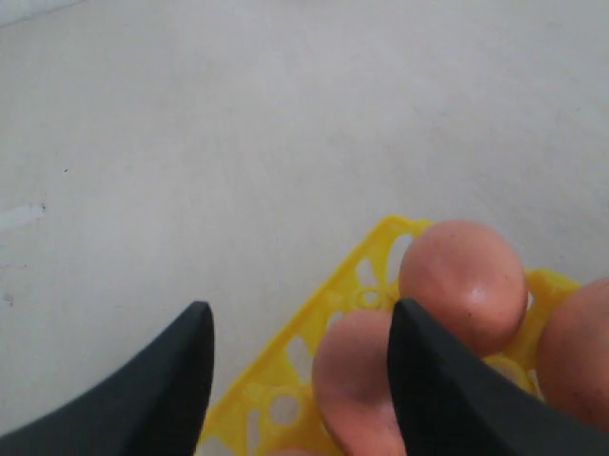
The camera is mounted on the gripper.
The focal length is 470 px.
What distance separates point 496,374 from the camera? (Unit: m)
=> Close to 0.085 metres.
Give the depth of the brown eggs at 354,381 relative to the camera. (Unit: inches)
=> Approximately 5.3 inches.
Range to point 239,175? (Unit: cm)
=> Close to 31.7 centimetres.
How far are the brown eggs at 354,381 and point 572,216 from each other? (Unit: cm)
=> Close to 17.4 centimetres.
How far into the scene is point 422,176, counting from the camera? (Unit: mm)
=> It's roughly 284 millimetres from the lens.
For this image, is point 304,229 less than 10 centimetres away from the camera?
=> nope
